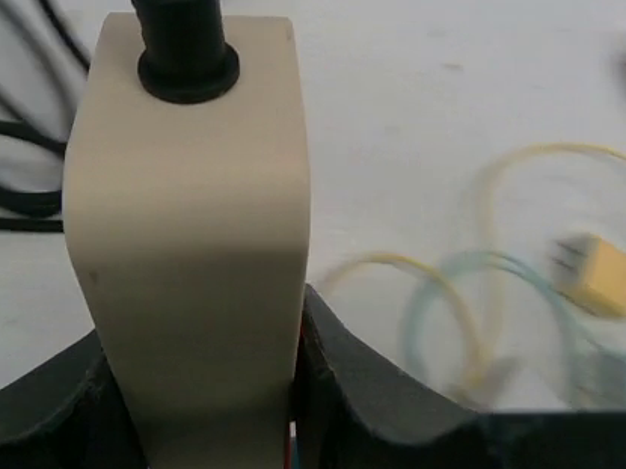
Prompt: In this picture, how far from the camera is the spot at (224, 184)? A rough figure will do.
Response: It's roughly 7 cm from the lens.

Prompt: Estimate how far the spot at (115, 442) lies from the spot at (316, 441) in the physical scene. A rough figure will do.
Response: Close to 3 cm.

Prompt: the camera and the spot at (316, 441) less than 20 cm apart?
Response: yes

